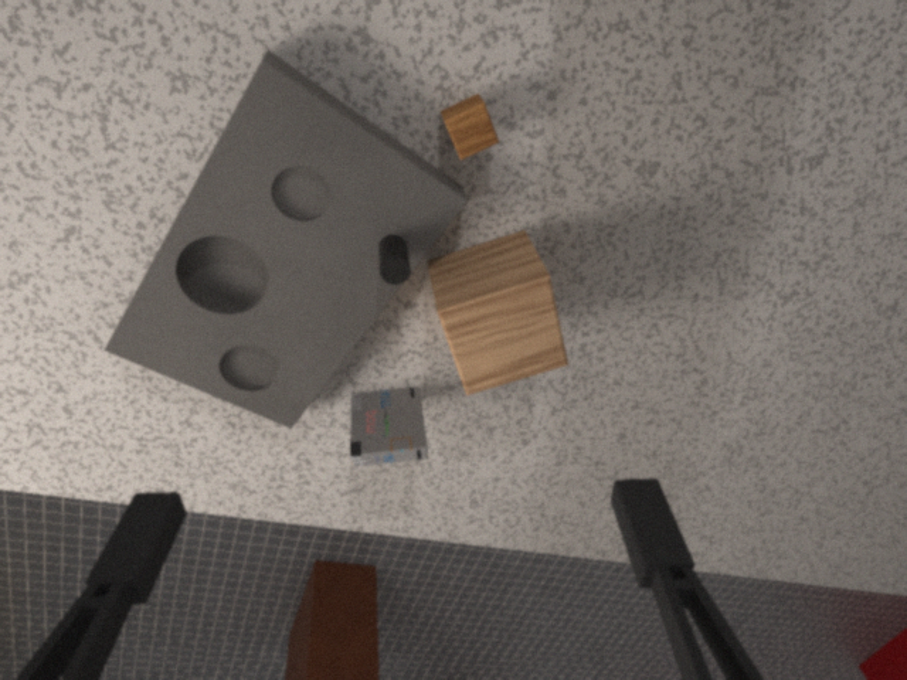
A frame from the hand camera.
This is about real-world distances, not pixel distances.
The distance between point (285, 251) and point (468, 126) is 10 centimetres.
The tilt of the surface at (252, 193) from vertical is 90°.
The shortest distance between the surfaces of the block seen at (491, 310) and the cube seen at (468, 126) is 5 centimetres.
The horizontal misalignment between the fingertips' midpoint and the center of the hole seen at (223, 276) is 9 centimetres.
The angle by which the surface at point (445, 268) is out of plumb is 0°.
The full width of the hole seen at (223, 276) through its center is 4 centimetres.
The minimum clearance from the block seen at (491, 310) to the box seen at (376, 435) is 4 centimetres.
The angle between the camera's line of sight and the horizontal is 55°.
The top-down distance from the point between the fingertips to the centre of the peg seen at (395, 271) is 3 centimetres.
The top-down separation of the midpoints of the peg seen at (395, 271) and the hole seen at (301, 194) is 5 centimetres.
